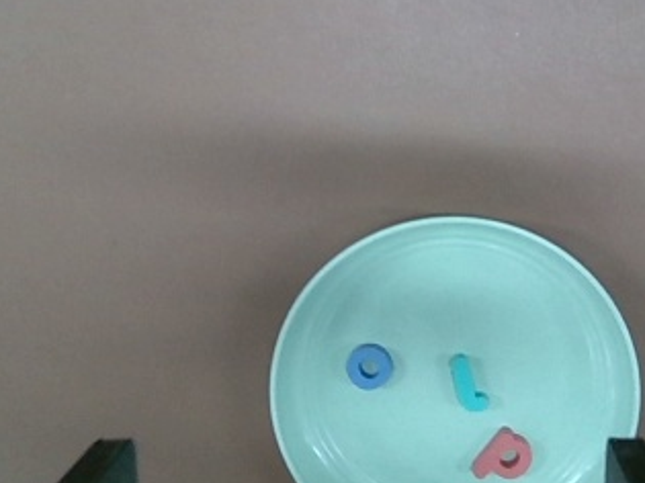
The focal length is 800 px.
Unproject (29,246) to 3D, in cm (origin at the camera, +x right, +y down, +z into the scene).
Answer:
(-16.5, 0.1, 47.8)

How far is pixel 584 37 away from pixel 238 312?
0.24 m

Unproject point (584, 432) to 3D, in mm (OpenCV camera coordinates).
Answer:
(146, 106, 438)

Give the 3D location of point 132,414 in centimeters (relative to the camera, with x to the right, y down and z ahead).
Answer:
(-10.9, 9.9, 49.1)

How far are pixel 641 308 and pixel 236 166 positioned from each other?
0.781 ft

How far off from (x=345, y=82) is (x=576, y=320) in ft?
0.59

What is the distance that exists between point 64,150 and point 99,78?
46mm

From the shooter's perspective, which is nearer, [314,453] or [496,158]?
[496,158]

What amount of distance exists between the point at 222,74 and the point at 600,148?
21.0 cm

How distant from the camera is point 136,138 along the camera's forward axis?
45.4 centimetres

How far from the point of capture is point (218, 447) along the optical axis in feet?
1.60

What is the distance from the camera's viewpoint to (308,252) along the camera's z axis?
0.45 meters

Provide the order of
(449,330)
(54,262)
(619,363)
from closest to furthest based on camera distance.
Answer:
1. (619,363)
2. (449,330)
3. (54,262)

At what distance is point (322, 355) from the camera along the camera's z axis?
1.489 ft

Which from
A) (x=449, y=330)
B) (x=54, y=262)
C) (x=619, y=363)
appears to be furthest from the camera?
(x=54, y=262)

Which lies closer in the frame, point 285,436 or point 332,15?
point 332,15

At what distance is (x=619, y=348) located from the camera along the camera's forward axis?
41.3 centimetres

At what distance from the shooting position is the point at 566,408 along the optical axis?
0.44m

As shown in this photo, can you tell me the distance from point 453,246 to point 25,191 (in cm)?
24.3

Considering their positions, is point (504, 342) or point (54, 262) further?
point (54, 262)

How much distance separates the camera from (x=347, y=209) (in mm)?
443

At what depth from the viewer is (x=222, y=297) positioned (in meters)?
0.47

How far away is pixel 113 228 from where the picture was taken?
467mm
